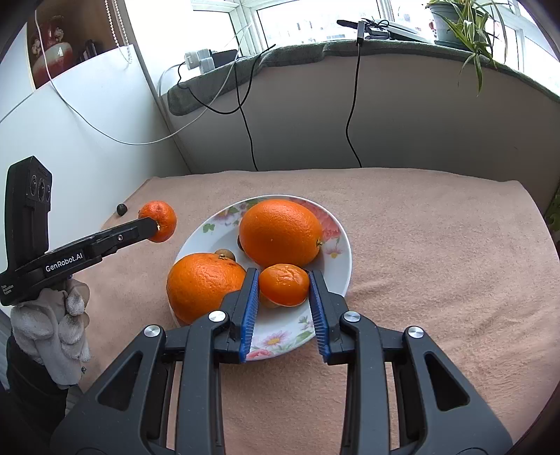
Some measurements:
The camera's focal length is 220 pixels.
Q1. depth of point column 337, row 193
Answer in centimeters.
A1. ~27.2 centimeters

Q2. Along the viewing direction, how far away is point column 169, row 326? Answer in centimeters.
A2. ~18.8 centimeters

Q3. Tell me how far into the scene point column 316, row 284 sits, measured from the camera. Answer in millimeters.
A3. ~103 millimeters

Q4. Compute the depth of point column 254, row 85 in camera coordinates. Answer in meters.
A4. ~0.374 meters

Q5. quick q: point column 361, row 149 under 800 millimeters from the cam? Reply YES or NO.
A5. YES

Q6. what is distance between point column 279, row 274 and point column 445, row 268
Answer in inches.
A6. ~6.6 inches

